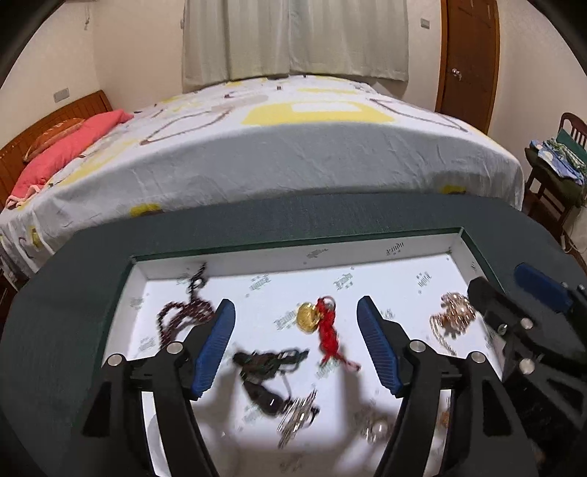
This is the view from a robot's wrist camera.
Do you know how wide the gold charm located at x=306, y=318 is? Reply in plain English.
The physical width of the gold charm located at x=306, y=318 comes out to 2 centimetres.
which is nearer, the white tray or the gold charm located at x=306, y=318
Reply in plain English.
For the white tray versus the gold charm located at x=306, y=318, closer to the camera is the gold charm.
